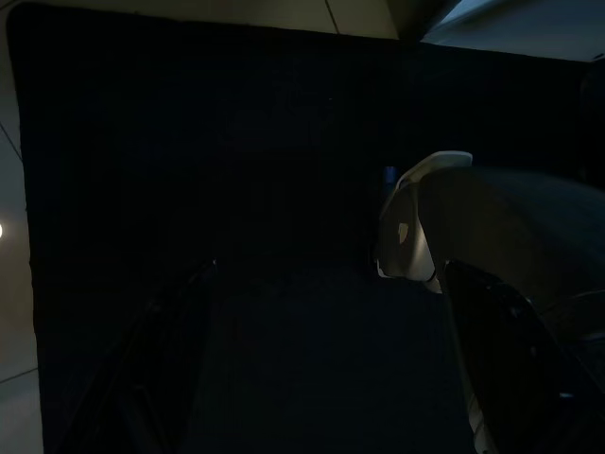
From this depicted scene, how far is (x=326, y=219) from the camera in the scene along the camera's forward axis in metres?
0.604

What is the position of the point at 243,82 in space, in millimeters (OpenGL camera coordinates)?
(-93, 212, -577)

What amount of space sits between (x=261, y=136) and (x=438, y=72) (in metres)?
0.284

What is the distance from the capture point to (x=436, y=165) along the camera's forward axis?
34.0 cm

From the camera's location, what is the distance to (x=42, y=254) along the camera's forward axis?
60.8cm

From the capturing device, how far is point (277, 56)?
22.60 inches

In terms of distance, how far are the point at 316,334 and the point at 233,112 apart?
1.245 feet

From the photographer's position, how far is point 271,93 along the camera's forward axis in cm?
57.8

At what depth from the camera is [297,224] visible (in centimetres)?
60.7

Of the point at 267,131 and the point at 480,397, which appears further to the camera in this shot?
the point at 267,131

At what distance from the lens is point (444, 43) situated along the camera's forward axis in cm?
57.1

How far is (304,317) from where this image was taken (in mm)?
637

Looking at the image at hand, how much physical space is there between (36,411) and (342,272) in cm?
57.3

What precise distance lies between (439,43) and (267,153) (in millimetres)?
307

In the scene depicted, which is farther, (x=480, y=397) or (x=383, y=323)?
(x=383, y=323)

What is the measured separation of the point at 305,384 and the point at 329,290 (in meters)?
0.173

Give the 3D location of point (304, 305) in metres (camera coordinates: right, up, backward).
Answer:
(-0.002, -0.132, -0.635)

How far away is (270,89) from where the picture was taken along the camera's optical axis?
22.75 inches

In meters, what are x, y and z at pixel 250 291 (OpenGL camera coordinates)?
(-0.091, -0.109, -0.628)

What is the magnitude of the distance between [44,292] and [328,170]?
19.50 inches
